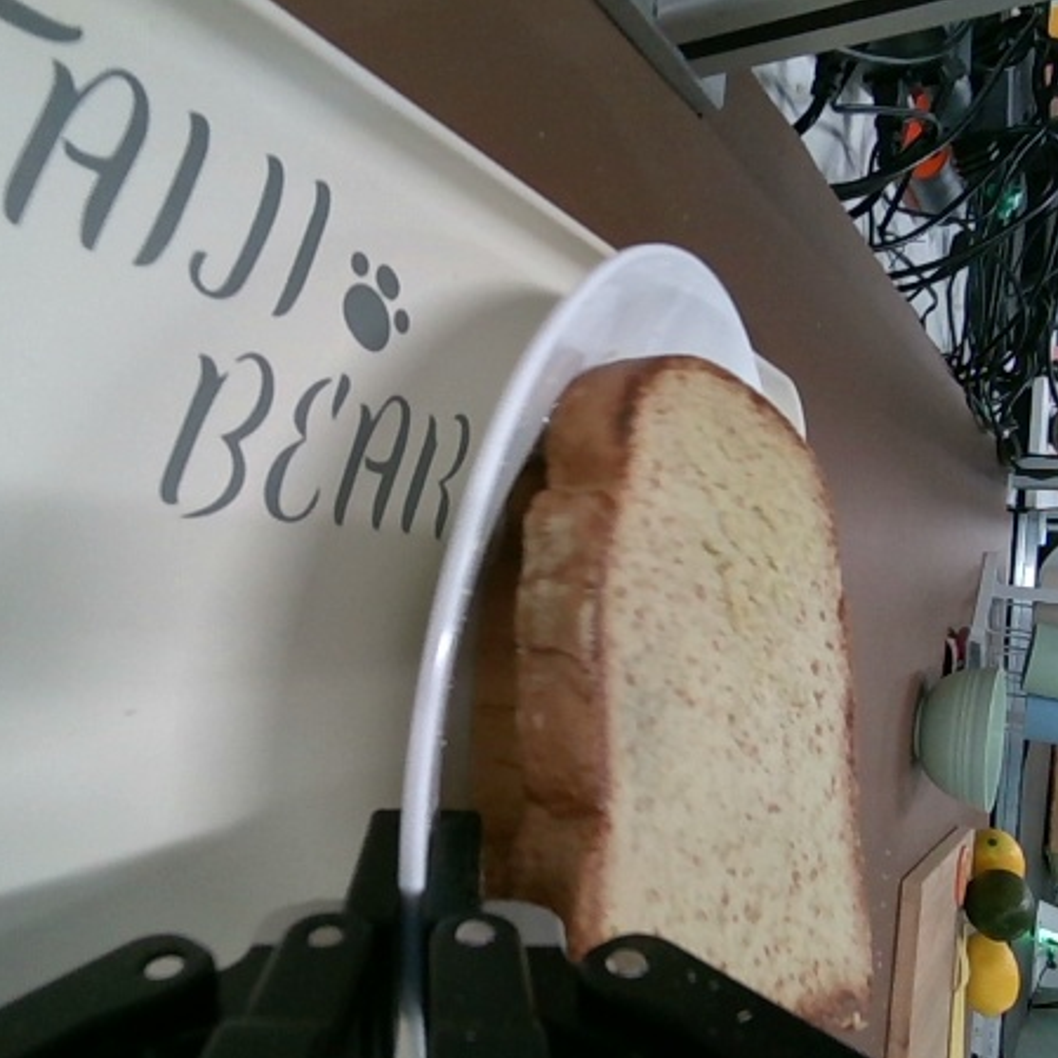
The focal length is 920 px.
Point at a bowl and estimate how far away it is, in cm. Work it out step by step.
Pixel: (960, 715)
Edges: (956, 798), (963, 673)
Size in the image = √((963 − 956)² + (798 − 673)²) = 125 px
Physical size ≈ 10.2 cm
Depth = focal length × physical size ÷ size in the image = 920 × 10.2 ÷ 125 = 75.1 cm
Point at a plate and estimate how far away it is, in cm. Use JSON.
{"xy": [651, 302], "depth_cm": 20.2}
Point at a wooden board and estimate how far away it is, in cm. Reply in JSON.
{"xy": [929, 934], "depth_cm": 78.5}
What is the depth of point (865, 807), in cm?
61.7
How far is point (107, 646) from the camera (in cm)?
14.3
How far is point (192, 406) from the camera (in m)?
0.154
